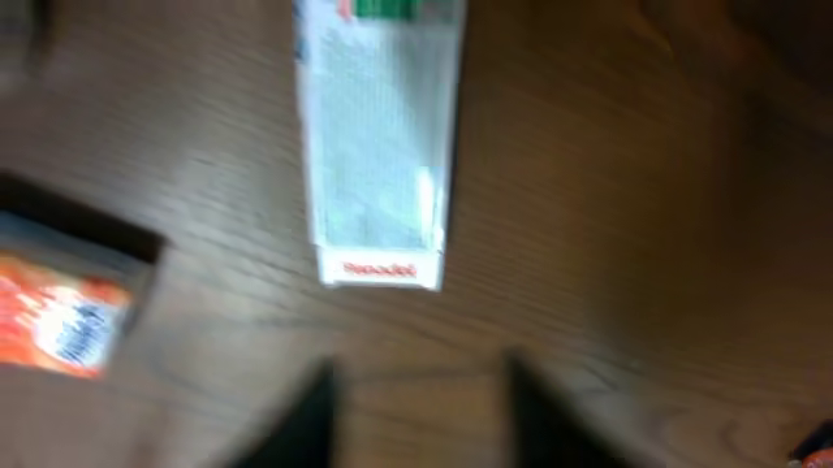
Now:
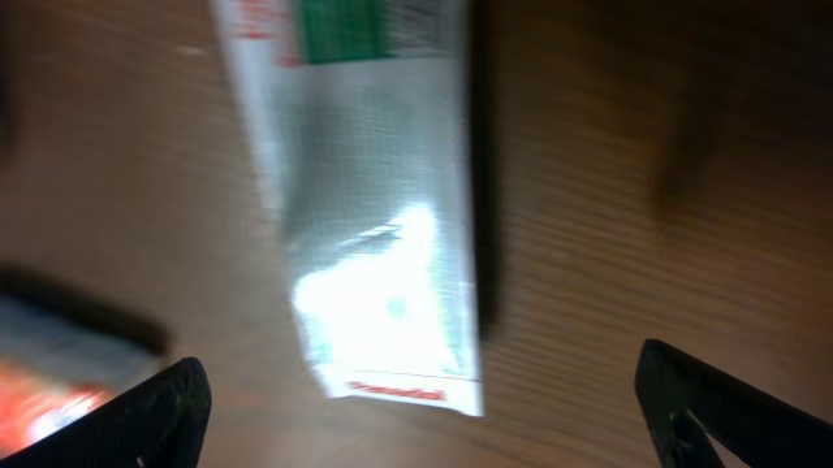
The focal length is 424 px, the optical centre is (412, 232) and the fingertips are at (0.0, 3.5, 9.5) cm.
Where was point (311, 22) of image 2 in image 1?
[362, 2]
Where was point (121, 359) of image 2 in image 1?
[118, 261]
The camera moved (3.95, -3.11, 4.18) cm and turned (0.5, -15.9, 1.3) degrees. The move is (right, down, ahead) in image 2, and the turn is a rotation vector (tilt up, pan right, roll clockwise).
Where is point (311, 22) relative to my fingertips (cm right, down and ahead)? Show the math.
In image 1: (362, 2)
Lens distortion: small
Without the rotation = (362, 2) rotated by (-0.5, 15.9, -1.3) degrees = (475, 6)
Parallax in x = 475 - 311 = 164 px
Pixels from centre = 475 - 412 = 63 px
Depth = (focal length · move right - pixels from centre · move ahead) / parallax = (424 · 3.95 - 63 · 4.18) / 164 = (1674.8 - 263.34) / 164 = 1411.46 / 164 = 8.6 cm
Right of the camera = (x - centre x) · depth / focal length = (311 - 412) · 8.6 / 424 = -2.0 cm
Down from the camera = (y - centre y) · depth / focal length = (22 - 232) · 8.6 / 424 = -4.3 cm
Offset = (right, down, depth) - fingertips = (-2.0, -4.3, 8.6) - (0.0, 3.5, 9.5) = (-2.0, -7.8, -0.9) cm
Between the fingers? no
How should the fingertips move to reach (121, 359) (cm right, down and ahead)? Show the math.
In image 1: (118, 261)
Lens distortion: small
Without the rotation = (118, 261) rotated by (-0.5, 15.9, -1.3) degrees = (268, 265)
Parallax in x = 268 - 121 = 147 px
Pixels from centre = 268 - 412 = -144 px
Depth = (focal length · move right - pixels from centre · move ahead) / parallax = (424 · 3.95 - (-144) · 4.18) / 147 = (1674.8 - (-601.92)) / 147 = 2276.72 / 147 = 15.5 cm
Right of the camera ≈ -10.8 cm
Down from the camera ≈ 4.7 cm
Offset = (right, down, depth) - fingertips = (-10.8, 4.7, 15.5) - (0.0, 3.5, 9.5) = (-10.8, 1.2, 6.0) cm
Between the fingers? no
